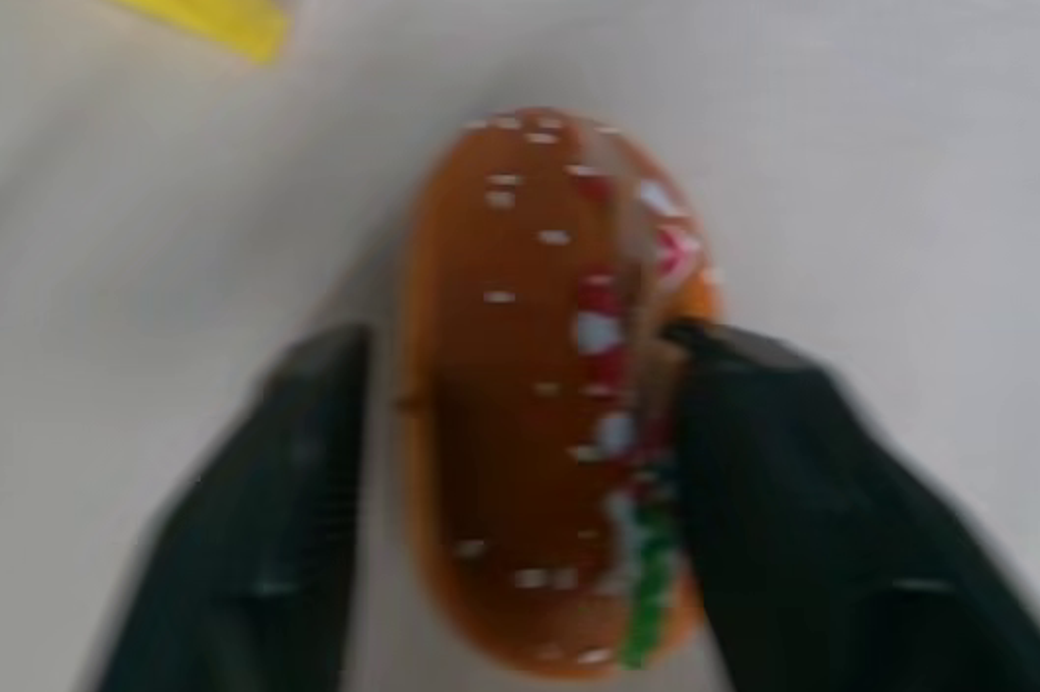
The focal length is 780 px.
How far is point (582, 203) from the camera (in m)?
0.10
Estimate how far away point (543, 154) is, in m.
0.10
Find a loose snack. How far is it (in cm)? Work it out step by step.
Position in the image: (547, 380)
Opposite edges: (541, 676), (567, 112)
Size in pixels = √((567 - 541)² + (676 - 112)²) = 565 px
Real size ≈ 7.2 cm
Distance = focal length × real size / size in pixels = 780 × 7.2 / 565 = 9.9 cm
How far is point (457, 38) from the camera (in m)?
0.15
